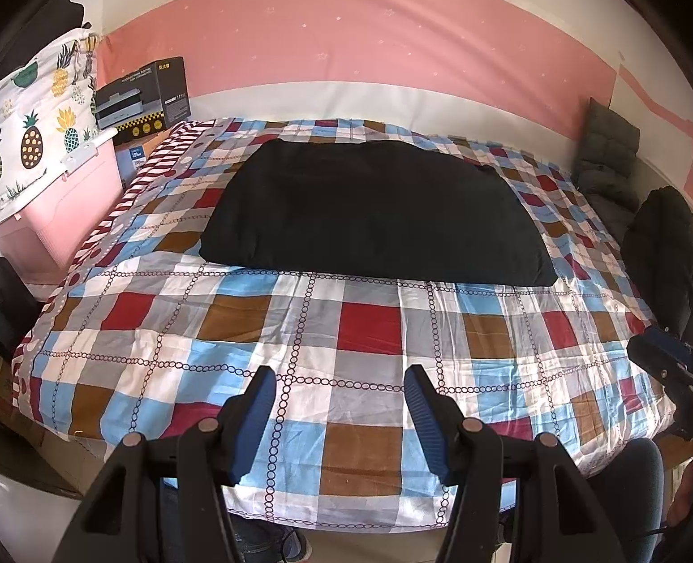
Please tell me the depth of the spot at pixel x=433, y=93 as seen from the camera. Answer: Around 0.739 m
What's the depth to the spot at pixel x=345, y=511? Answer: Around 0.176 m
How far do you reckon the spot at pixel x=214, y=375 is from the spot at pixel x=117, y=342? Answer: Around 0.152 m
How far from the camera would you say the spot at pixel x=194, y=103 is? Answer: Around 0.737 m
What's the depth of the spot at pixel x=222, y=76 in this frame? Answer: Around 0.686 m
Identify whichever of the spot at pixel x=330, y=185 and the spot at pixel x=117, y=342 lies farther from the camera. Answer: The spot at pixel x=330, y=185
